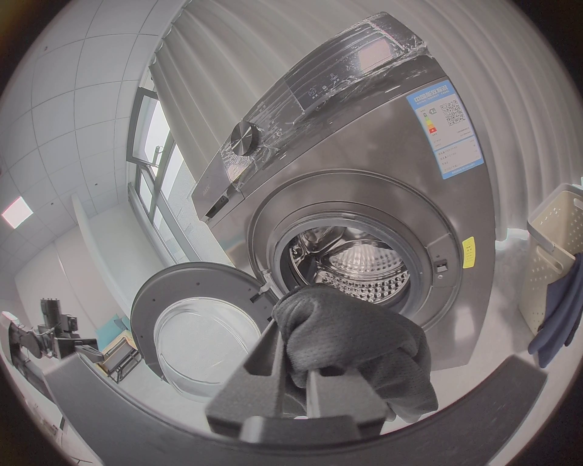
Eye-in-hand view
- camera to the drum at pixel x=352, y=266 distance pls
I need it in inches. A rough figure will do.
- Approximately 23 in
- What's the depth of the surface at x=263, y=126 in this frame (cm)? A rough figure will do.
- Approximately 21 cm
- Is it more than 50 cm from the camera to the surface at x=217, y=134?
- Yep
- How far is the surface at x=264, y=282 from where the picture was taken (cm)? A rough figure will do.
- Approximately 43 cm
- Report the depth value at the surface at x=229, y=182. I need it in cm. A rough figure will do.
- Approximately 29 cm
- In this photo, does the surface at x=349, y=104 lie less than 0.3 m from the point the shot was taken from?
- Yep
